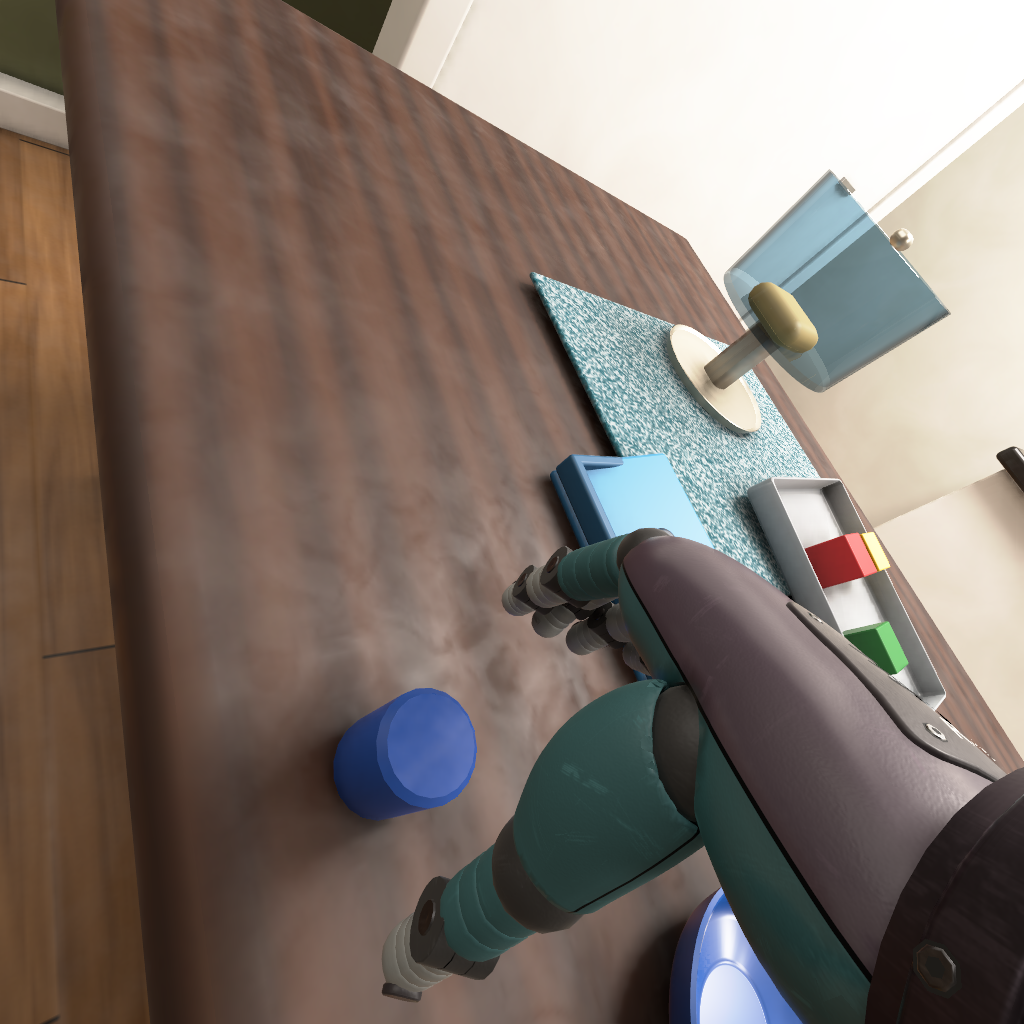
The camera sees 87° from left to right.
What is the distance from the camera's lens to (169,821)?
0.196 m

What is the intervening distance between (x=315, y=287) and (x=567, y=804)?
37.1cm

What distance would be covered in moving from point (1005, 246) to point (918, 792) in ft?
10.737

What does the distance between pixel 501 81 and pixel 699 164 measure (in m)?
0.633

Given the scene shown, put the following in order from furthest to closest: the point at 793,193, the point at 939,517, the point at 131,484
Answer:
the point at 939,517
the point at 793,193
the point at 131,484

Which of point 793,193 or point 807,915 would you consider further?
point 793,193

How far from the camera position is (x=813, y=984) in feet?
0.200

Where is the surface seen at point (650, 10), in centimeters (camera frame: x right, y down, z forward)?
(27.1, -98.2, 104.8)

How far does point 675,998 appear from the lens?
9.57 inches

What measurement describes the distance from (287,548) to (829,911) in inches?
9.92

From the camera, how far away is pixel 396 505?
0.316 m

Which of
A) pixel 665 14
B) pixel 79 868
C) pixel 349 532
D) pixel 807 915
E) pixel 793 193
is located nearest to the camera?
pixel 807 915

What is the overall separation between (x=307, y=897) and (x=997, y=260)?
328.9 centimetres

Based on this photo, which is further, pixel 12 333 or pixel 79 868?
pixel 12 333

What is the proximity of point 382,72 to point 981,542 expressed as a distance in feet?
7.322

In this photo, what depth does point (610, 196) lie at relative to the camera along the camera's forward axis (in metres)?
0.904

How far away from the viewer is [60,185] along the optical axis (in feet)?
3.950

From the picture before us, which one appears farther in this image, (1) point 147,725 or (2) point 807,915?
(1) point 147,725

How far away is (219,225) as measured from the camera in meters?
0.343

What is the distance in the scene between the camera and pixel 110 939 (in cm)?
69.5

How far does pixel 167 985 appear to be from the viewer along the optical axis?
0.588ft

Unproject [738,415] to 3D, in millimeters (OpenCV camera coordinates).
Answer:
(282, -120, 666)

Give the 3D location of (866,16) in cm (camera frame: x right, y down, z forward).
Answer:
(80.5, -112.5, 121.5)
